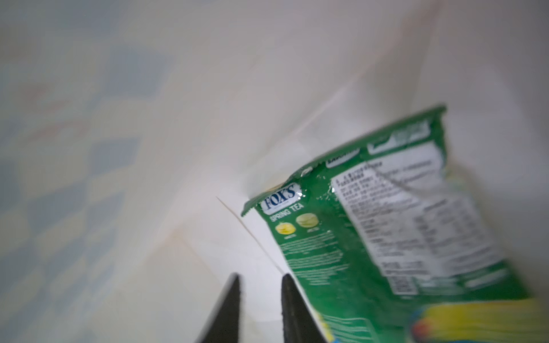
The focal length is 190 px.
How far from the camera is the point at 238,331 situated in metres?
0.08

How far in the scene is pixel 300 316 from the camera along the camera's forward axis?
0.217 ft

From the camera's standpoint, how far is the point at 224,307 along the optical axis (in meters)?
0.07

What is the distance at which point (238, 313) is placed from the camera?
0.08 metres
